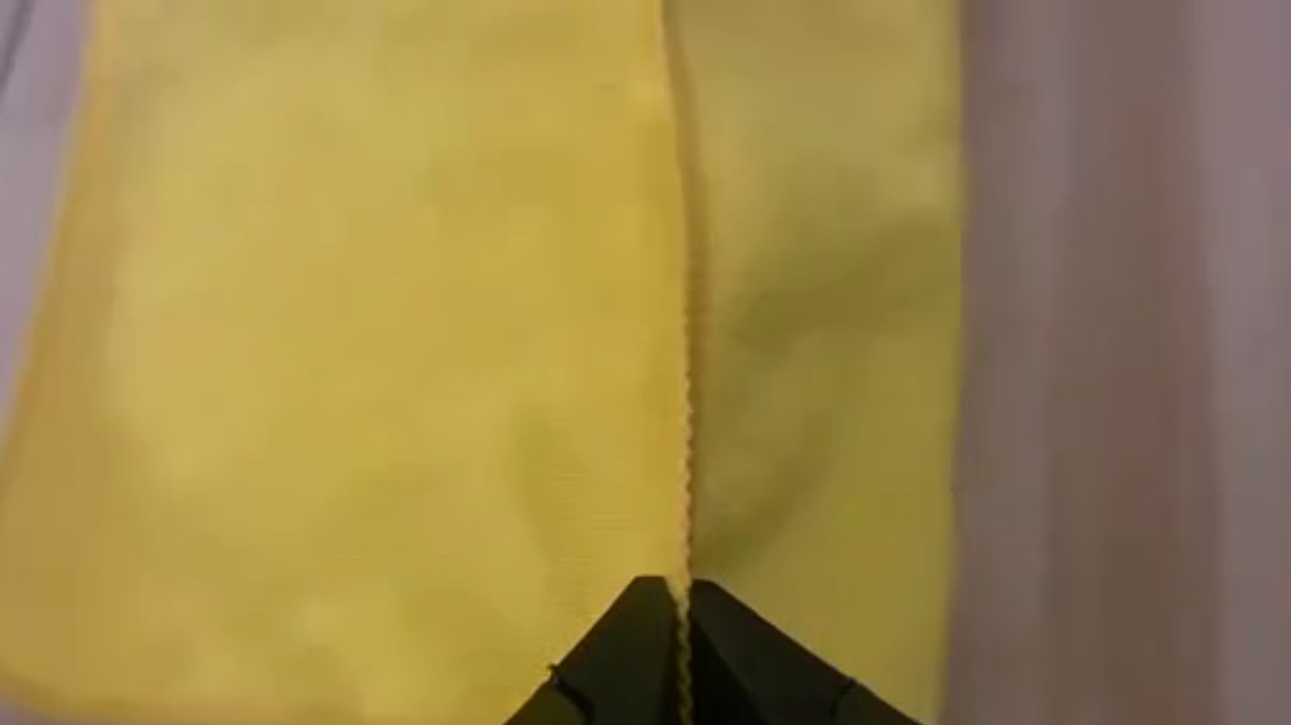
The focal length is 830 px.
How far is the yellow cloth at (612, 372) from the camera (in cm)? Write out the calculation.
Actual size ≈ 20.9 cm
Endpoints: (26, 372), (951, 372)
Size in the image = 951 - 26 = 925 px
Distance = focal length * actual size / size in the image = 830 * 20.9 / 925 = 18.8 cm
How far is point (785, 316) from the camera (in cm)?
16.6
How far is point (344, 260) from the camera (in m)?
0.191
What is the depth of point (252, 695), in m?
0.174
